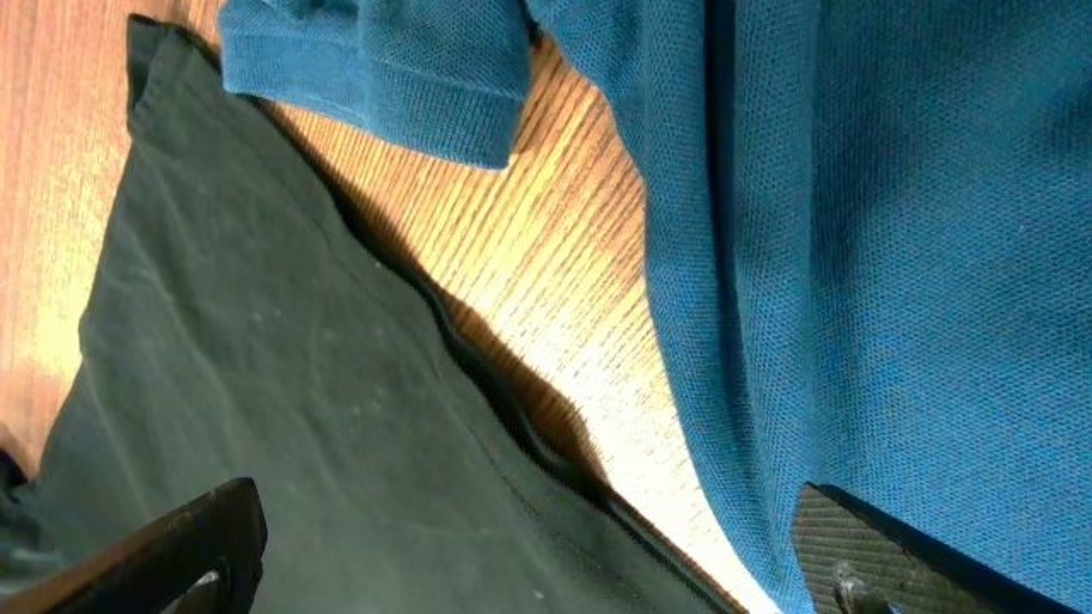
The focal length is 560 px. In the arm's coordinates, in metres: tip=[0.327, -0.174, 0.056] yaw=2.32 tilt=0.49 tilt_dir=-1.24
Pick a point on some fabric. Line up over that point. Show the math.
Fabric: at (278, 367)
Going straight down, the gripper lands at: (648, 380)
Gap right in the picture ≈ -0.155 m
Gap up in the picture ≈ -0.023 m, ignoring height (the point only appears above the landing spot because of the viewpoint)
Picture right, in the arm's axes = (cos(yaw), sin(yaw)) = (cos(2.32), sin(2.32)) = (-0.681, 0.732)
Picture up, in the arm's axes = (-sin(yaw), cos(yaw)) = (-0.732, -0.681)
Move = gap right × picture right + gap up × picture up = -0.155 × (-0.681, 0.732) + (-0.023) × (-0.732, -0.681) = (0.122, -0.098) m
New position = tip + move = (0.327, -0.174) + (0.122, -0.098) = (0.449, -0.272) m
Distance to move = √(0.122² + (-0.098)²) = 0.156 m
Already lined up (within 0.02 m)? 0.156 ≥ 0.02, so no
